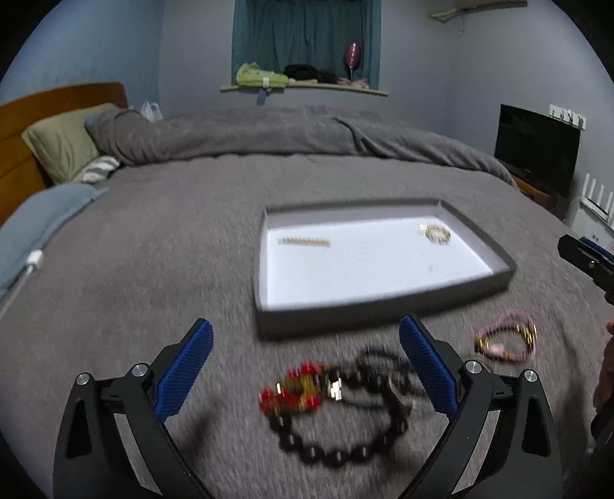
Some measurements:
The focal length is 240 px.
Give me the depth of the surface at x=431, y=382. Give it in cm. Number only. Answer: 7.1
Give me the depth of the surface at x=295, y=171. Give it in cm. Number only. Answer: 56.7
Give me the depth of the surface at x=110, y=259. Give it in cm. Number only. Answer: 26.5
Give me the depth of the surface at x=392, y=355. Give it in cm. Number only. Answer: 16.7
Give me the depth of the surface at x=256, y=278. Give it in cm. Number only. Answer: 20.9
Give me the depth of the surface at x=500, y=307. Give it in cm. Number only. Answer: 19.3
